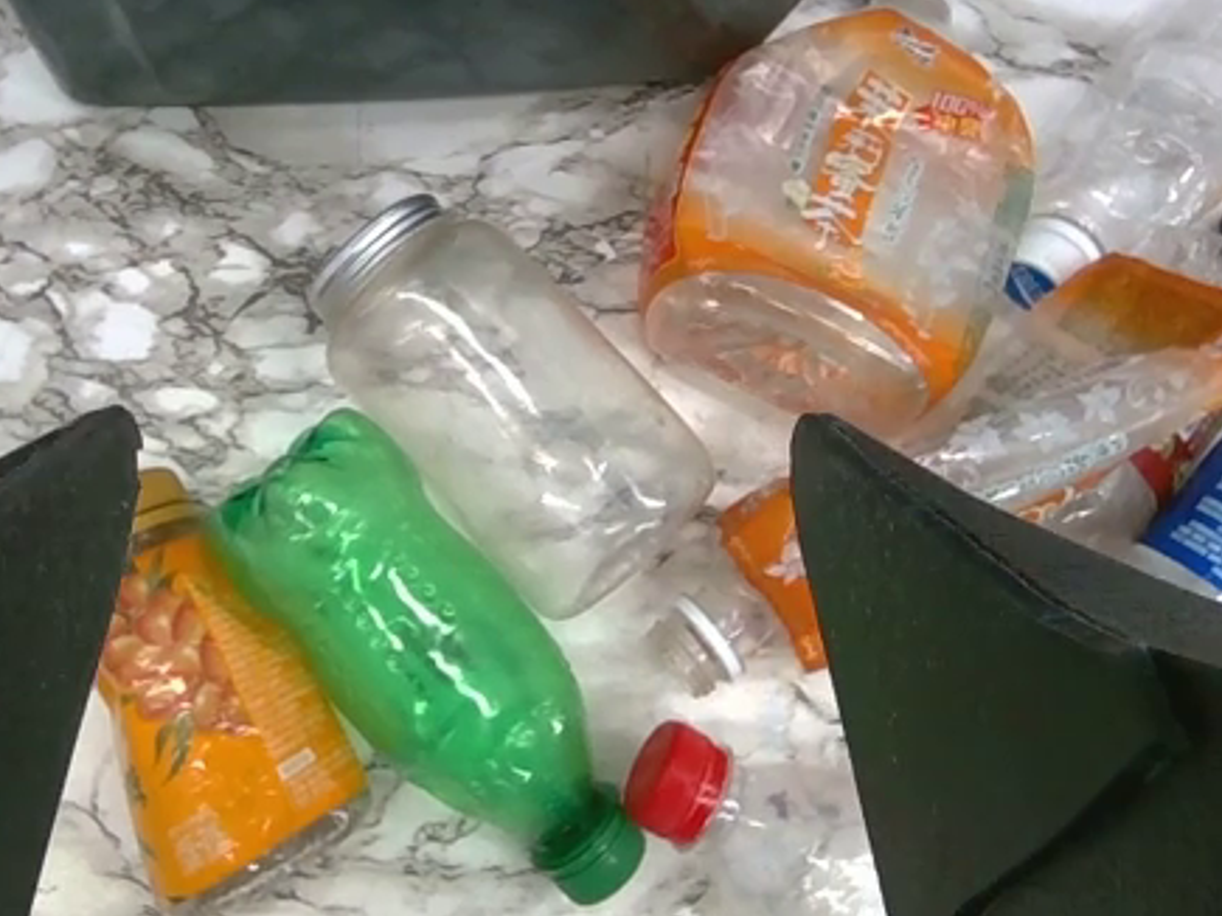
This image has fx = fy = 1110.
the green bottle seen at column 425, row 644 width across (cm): 5.7
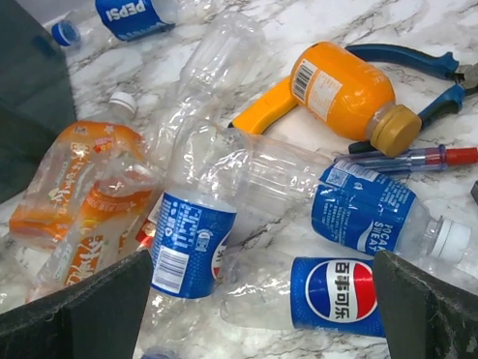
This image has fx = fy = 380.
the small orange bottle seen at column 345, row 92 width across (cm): 6.1
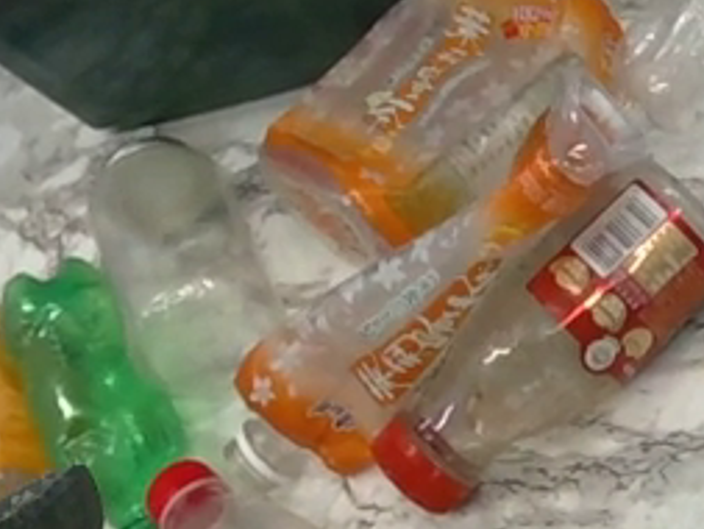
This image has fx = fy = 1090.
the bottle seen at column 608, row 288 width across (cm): 5.6
